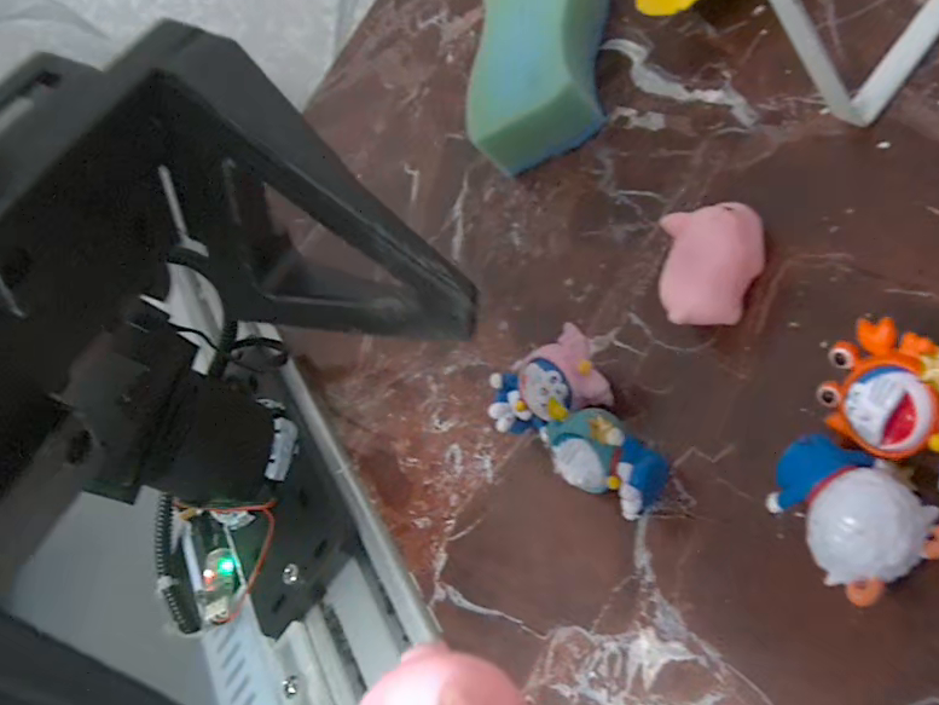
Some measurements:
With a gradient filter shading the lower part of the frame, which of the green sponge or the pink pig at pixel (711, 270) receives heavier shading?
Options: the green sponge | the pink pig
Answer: the pink pig
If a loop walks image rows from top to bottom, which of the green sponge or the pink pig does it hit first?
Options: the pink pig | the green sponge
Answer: the green sponge
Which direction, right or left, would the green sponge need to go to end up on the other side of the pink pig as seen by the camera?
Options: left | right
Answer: right
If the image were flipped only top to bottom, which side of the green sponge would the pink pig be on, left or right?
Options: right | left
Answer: right
